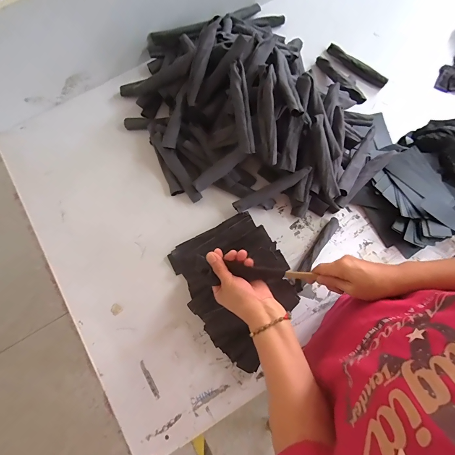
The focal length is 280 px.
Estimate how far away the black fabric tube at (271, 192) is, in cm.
64.3
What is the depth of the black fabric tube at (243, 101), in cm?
58.5
